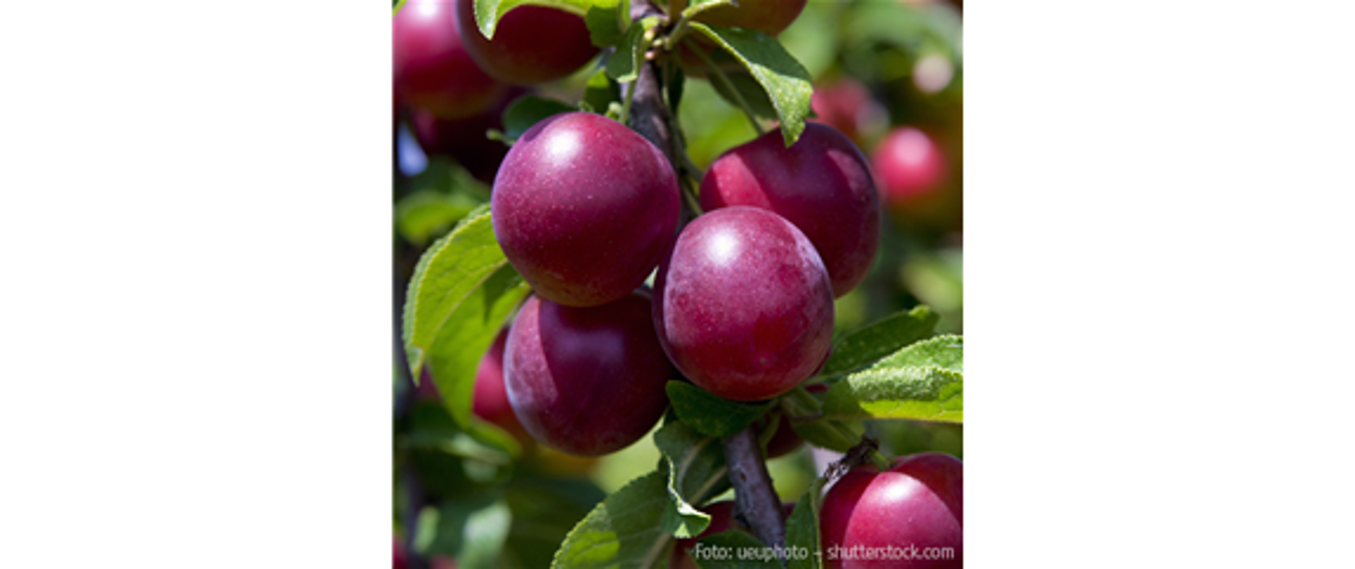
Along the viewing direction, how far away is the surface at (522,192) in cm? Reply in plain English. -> Somewhere near 27.5 centimeters.
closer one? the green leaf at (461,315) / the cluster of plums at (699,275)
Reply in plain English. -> The closer one is the cluster of plums.
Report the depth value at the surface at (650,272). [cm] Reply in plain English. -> 28.6 centimeters.
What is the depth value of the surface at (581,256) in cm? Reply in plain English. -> Close to 27.4 centimeters.
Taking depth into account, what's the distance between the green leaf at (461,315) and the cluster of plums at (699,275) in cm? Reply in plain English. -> Around 9.4 centimeters.
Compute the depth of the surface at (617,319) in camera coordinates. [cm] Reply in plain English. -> That's 30.4 centimeters.
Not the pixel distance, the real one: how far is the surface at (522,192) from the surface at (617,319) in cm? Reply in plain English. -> 4.2 centimeters
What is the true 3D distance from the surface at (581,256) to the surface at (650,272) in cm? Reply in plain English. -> About 1.8 centimeters, straight-line.
